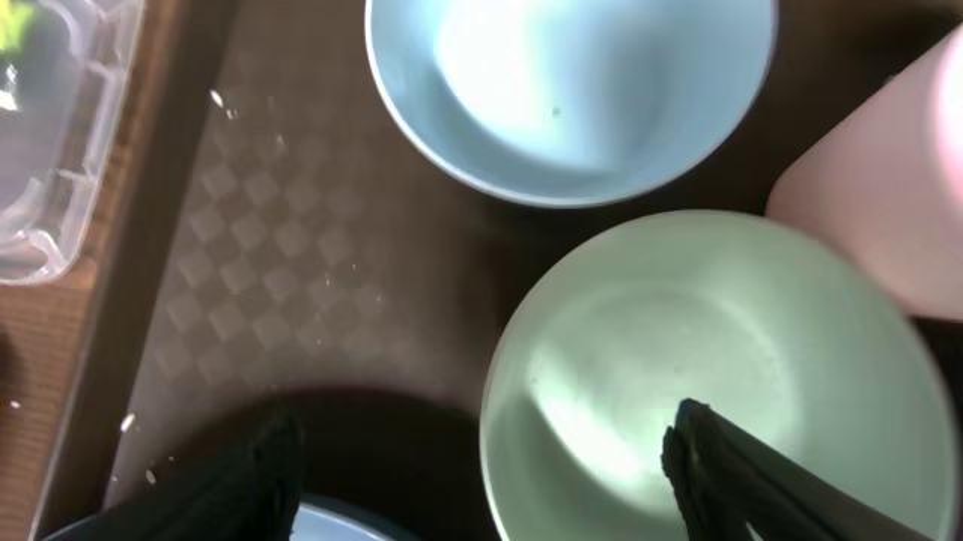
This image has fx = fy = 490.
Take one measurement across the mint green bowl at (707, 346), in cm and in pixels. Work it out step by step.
True span ≈ 11.5 cm
Opposite edges: (488, 375), (939, 375)
Span in pixels = 939 − 488 = 451 px
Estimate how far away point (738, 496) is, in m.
0.07
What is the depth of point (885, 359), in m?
0.13
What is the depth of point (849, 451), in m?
0.14
